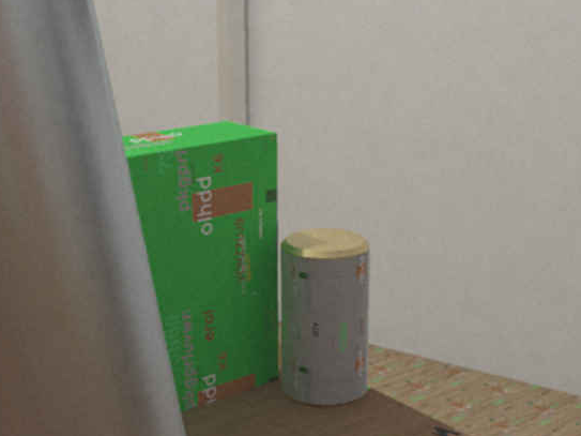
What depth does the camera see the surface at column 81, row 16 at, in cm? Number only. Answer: 24.1
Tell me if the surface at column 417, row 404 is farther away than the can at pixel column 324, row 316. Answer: yep
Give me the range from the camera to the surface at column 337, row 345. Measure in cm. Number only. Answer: 77.5
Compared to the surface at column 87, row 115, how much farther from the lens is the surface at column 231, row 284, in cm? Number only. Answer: 54.4
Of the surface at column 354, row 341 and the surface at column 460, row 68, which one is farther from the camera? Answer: surface at column 460, row 68
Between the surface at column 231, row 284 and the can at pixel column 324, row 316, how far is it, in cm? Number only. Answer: 7.5
